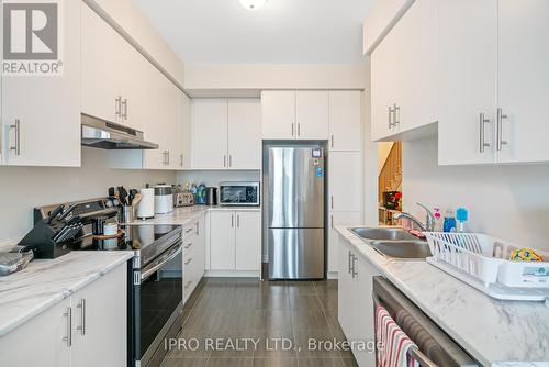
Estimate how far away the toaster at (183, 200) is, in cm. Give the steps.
Endpoints: (173, 199), (194, 199)
Actual size ~ 26.5 cm
Apparent size = 194 - 173 = 21 px
Focal length ~ 280 px
Distance from the camera = focal length * actual size / apparent size = 280 * 26.5 / 21 = 353.3 cm
